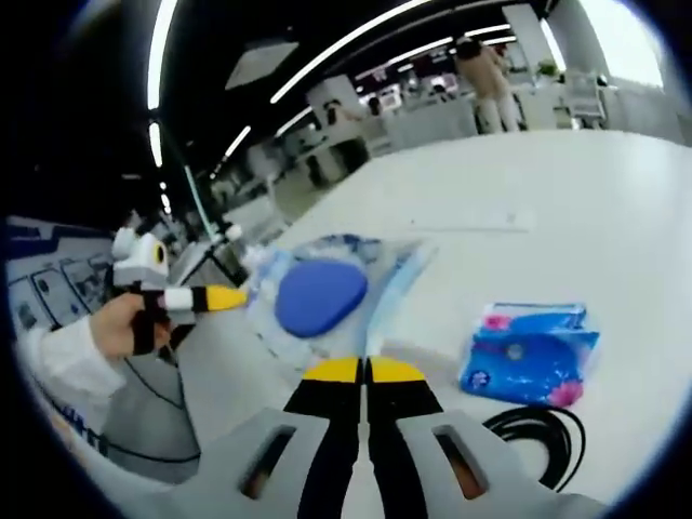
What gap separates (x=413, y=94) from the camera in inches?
106.82

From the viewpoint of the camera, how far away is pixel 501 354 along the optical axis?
17.1 cm

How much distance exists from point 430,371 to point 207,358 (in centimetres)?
48.2

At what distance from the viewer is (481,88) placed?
1691 millimetres

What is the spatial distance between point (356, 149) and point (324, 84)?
73.95 inches

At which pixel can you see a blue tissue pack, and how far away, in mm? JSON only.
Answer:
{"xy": [528, 351], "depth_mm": 153}

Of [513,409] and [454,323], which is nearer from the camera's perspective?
[513,409]

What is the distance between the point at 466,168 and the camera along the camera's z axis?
541 millimetres

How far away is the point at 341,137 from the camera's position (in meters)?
3.042

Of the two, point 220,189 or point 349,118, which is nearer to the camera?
point 349,118

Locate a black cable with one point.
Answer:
(541,427)

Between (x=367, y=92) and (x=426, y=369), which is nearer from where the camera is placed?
(x=426, y=369)

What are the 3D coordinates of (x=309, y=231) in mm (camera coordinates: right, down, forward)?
(-147, -65, 685)

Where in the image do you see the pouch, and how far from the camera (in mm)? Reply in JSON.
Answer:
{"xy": [324, 292], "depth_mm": 179}

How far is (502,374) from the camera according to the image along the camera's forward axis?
0.159 m

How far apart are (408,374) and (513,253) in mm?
273

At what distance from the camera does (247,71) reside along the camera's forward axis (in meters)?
2.162

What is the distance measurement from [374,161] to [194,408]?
1132mm

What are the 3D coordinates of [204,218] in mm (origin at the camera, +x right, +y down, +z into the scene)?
(-451, -101, 560)

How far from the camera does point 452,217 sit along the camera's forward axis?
40.1 centimetres
